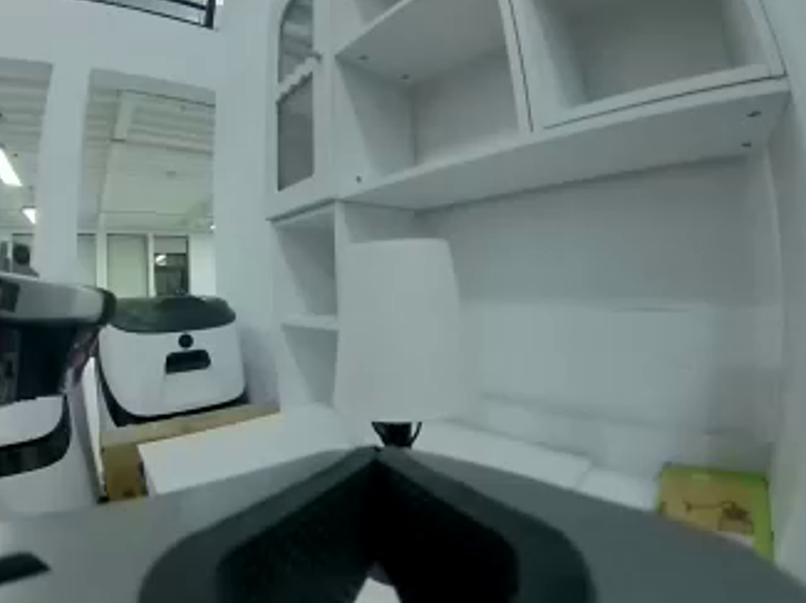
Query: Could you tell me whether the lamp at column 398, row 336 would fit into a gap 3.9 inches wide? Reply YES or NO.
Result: NO
